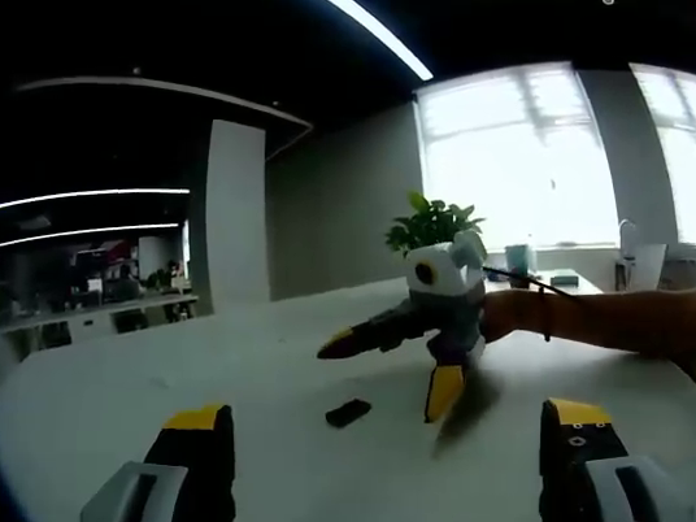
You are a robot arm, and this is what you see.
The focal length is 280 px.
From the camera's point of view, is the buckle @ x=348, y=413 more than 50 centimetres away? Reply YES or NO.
NO
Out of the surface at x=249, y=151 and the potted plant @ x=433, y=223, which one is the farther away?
the surface at x=249, y=151
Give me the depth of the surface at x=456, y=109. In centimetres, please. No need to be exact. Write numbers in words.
two hundred twenty-nine centimetres
